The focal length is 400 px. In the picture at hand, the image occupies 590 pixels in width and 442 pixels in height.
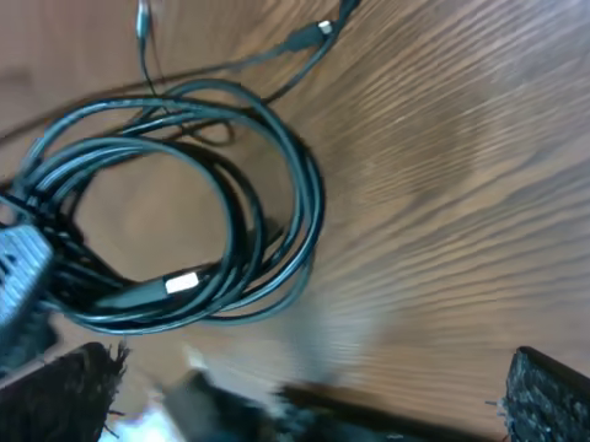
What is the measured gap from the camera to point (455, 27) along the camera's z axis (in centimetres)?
19.0

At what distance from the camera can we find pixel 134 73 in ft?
1.595

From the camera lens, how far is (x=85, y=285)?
0.182 metres

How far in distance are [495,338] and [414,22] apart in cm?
20.3

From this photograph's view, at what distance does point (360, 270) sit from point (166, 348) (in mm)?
730

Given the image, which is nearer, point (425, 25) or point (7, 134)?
point (425, 25)

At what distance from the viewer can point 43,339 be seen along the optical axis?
7.58 inches

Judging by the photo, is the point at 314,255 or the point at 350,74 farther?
the point at 314,255

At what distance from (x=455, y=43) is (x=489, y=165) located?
6.5 cm

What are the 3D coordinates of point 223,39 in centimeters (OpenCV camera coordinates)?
(-5.9, -14.9, 33.0)

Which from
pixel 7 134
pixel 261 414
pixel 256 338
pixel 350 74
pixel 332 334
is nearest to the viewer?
pixel 350 74

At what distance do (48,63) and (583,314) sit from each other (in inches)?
34.56

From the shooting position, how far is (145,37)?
1.397 feet

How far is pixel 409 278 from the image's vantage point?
0.294 metres

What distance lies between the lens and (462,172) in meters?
0.223

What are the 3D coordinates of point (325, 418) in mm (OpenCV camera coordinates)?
(36, 231, 464)

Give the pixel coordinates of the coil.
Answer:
(304, 210)

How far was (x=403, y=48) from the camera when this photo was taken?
0.708 ft
